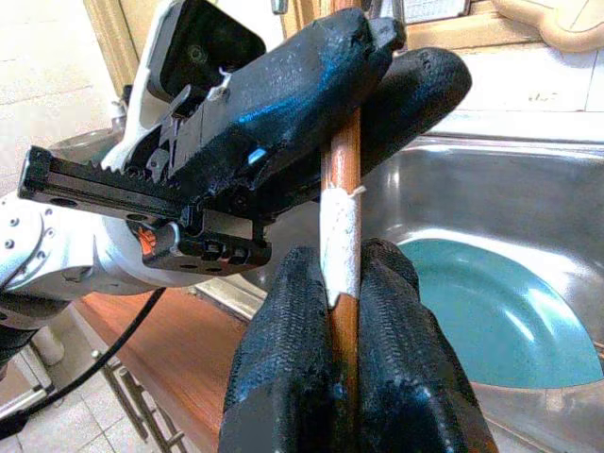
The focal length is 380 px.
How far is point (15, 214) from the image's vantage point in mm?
194

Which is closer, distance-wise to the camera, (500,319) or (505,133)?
(500,319)

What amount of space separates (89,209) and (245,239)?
0.051m

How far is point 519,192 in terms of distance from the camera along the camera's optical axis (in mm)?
486

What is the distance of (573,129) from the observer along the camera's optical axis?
0.472 metres

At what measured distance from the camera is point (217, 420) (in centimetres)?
20.7

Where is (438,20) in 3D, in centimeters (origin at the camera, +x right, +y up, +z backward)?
(21.7, 31.9, -59.2)

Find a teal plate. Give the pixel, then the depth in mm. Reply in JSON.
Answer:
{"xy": [490, 310], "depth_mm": 385}

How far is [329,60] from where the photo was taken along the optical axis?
75 millimetres

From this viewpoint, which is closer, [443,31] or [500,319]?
[500,319]

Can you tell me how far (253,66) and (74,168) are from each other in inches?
2.28

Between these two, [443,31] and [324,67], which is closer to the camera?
[324,67]

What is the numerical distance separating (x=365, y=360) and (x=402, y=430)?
1.2cm

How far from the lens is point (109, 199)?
0.109 m

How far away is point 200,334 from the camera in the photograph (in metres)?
0.280

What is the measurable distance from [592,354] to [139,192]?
0.386 metres

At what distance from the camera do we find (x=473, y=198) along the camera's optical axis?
53.1 centimetres

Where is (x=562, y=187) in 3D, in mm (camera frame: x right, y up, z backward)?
(311, 42, -446)
